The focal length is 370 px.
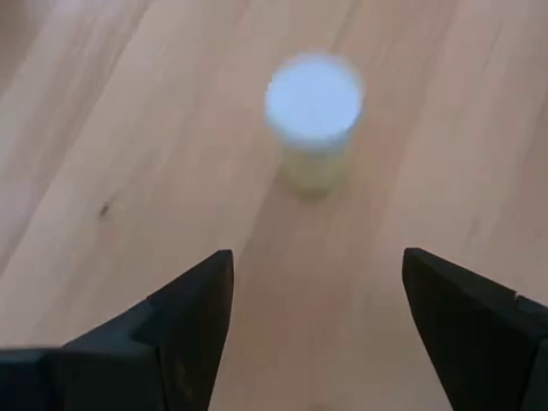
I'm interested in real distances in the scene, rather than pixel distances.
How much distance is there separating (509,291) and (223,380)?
102mm

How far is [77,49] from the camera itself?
0.175 m

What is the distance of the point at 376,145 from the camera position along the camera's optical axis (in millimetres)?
149

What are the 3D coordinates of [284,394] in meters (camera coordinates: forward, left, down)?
(0.132, -0.004, 0.068)

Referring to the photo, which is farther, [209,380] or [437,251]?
[437,251]

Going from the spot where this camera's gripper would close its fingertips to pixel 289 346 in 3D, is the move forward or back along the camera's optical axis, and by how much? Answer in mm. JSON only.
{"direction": "forward", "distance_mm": 27}

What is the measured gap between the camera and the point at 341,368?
0.132m

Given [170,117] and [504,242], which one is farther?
[170,117]

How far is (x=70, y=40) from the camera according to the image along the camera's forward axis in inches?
6.95

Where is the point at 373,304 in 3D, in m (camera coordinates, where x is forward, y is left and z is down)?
(0.135, -0.037, 0.037)

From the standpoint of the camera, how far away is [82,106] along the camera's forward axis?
0.168 meters

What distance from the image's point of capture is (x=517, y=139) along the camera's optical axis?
0.467 ft

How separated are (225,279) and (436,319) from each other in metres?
0.054

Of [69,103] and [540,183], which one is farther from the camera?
[69,103]

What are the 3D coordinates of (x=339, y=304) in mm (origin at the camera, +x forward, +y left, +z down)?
(137, -25, 37)

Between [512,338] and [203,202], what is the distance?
4.55 inches

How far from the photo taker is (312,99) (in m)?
0.088

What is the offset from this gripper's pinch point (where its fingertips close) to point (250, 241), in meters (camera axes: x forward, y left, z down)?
(0.038, 0.024, -0.005)

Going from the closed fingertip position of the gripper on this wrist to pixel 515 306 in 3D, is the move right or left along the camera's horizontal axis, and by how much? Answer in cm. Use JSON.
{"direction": "right", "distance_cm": 3.2}

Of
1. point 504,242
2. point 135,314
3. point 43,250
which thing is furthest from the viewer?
point 43,250

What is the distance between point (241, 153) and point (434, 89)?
8.5 centimetres

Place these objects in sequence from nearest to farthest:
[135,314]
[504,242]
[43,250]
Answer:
[135,314]
[504,242]
[43,250]

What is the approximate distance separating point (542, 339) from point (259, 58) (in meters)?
0.145

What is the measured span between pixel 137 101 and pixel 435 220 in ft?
0.445

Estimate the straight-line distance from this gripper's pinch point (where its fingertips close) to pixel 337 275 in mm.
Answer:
33

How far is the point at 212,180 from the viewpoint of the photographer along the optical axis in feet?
0.503

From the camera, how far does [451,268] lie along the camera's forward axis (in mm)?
90
